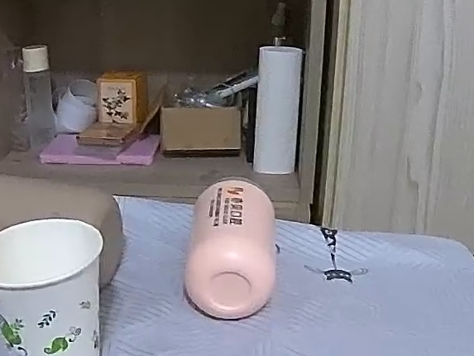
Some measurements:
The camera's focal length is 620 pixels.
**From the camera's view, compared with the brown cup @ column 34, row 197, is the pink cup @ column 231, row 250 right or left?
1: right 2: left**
1: right

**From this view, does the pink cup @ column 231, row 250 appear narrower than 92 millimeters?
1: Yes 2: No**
1: Yes

